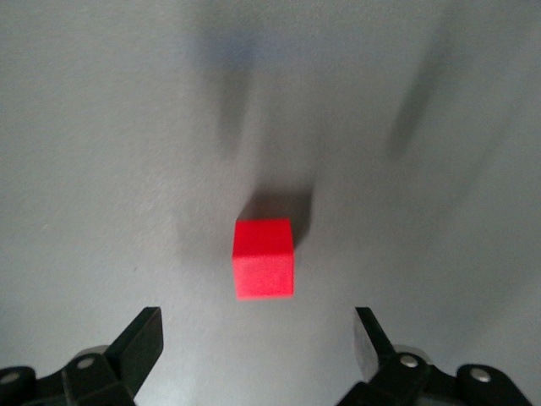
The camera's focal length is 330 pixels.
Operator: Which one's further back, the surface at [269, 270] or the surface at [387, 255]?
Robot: surface at [387, 255]
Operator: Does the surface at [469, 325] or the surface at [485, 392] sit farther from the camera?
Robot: surface at [469, 325]
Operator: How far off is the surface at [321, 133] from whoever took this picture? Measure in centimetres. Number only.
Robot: 17.8
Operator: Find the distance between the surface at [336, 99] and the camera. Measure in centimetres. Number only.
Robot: 16.8
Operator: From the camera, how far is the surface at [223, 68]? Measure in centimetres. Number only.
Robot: 15.7
